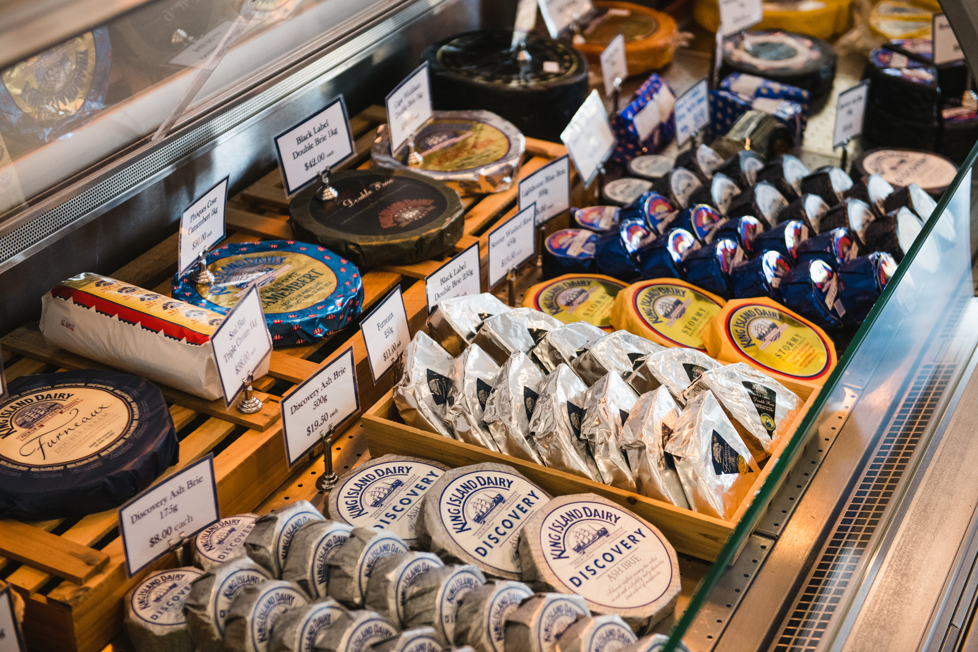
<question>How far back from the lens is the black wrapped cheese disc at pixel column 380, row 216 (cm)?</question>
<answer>Roughly 162.3 cm from the viewpoint.</answer>
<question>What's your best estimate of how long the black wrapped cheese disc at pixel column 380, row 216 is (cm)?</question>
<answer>Approximately 19.7 cm.</answer>
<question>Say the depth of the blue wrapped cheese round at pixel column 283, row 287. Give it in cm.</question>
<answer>Approximately 149.0 cm.</answer>
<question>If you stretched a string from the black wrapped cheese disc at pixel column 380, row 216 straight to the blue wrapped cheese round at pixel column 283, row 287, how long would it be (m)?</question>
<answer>About 0.183 m apart.</answer>
